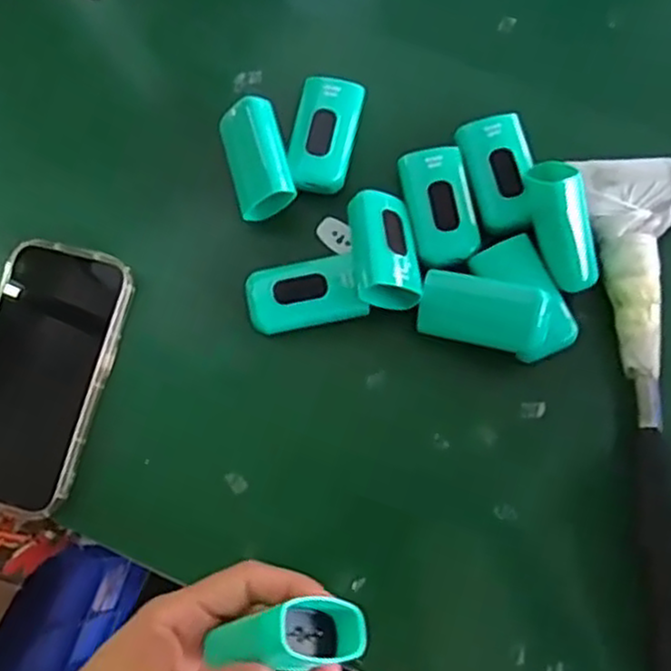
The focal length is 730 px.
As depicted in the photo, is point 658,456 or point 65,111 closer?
point 658,456

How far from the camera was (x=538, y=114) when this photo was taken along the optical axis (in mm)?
1277

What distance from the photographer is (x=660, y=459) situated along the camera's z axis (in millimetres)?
385

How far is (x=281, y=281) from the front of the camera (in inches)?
16.01

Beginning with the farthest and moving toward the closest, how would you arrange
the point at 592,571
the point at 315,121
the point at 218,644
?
1. the point at 315,121
2. the point at 592,571
3. the point at 218,644

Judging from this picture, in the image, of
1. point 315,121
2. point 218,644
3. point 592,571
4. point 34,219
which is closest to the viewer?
point 218,644

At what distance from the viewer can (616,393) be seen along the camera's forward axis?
0.398m

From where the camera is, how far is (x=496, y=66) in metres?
1.333

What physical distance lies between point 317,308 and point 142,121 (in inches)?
9.37

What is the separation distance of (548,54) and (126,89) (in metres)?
0.913

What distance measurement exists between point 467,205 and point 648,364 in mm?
129

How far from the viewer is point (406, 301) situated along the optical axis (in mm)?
399

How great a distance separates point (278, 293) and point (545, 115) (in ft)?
3.286

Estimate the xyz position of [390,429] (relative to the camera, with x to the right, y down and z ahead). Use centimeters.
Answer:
(3.0, 5.2, 40.6)

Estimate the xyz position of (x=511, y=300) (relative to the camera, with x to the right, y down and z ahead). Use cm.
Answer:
(9.0, -1.8, 38.0)

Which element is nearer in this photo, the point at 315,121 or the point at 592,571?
the point at 592,571

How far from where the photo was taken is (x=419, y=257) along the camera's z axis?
0.410 metres

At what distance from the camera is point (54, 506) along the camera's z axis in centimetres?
39.0

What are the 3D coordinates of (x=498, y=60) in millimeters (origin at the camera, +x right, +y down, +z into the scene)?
(293, -495, 1324)

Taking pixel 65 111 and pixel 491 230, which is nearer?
pixel 491 230

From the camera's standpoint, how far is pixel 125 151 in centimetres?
53.3

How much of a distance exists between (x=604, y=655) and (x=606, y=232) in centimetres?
21.7

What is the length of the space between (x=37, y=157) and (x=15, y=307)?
129 millimetres
